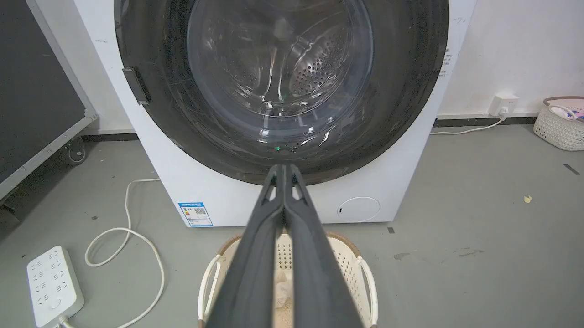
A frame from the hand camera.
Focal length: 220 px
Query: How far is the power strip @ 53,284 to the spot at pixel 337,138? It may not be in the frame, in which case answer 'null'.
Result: About 0.797 meters.
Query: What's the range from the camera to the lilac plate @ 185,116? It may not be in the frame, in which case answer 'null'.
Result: null
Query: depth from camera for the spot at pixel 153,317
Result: About 0.498 meters.
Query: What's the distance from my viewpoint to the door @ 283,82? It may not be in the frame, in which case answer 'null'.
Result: About 0.419 meters.
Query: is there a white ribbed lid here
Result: No.
